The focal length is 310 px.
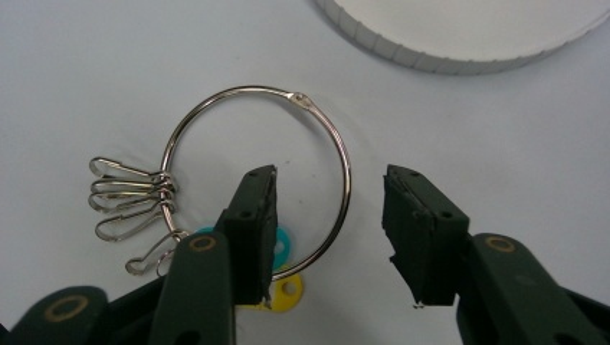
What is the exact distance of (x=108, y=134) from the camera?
0.15m

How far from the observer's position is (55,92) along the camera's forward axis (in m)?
0.15

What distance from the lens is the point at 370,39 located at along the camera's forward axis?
143mm

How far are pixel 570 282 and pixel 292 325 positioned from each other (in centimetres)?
13.0

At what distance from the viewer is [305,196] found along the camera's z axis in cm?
14.9

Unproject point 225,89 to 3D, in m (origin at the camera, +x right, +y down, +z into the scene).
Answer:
(-0.039, -0.040, 0.152)

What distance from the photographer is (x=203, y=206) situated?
0.15 m

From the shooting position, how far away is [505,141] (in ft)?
0.48

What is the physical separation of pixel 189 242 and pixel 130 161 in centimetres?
10.4

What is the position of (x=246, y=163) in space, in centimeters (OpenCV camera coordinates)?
(-2.8, -0.4, 15.0)

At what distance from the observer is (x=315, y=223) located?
148 millimetres

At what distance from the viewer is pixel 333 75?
15.0cm

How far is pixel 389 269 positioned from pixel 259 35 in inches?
5.06

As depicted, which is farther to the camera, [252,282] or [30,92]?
[30,92]

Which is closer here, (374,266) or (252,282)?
(252,282)

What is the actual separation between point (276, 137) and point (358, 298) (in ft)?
0.28
